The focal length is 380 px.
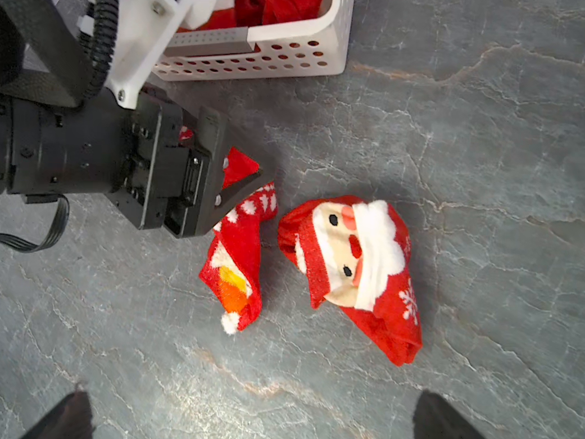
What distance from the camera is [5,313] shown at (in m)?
0.392

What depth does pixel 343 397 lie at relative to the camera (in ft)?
0.946

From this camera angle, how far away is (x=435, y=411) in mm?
93

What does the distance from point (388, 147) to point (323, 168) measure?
0.053m

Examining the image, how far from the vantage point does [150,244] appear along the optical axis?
35.4 cm

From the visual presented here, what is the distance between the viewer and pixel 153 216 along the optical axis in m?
0.196

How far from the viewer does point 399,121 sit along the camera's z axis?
312mm

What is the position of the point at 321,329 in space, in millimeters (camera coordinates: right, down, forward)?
(21, 78, 300)

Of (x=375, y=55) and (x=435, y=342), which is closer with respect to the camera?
(x=435, y=342)

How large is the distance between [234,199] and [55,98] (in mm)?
108

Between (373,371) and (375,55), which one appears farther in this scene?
(375,55)

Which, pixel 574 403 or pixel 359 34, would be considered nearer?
pixel 574 403

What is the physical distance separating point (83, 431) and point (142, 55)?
0.166 m

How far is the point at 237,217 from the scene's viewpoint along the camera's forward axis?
0.291 m

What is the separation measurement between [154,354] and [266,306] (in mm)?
115

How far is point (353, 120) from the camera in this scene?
321mm

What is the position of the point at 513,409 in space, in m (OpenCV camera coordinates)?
(0.137, 0.111, 0.263)

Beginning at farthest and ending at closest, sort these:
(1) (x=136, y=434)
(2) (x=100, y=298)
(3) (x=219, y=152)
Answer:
(2) (x=100, y=298), (1) (x=136, y=434), (3) (x=219, y=152)

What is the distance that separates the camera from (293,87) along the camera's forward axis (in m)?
0.342

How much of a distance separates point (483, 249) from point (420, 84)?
0.418 feet

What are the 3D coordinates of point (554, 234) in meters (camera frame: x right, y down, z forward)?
(0.170, 0.008, 0.273)

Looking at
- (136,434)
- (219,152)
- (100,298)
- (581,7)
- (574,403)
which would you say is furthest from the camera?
(100,298)

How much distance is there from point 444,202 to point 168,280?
0.786ft
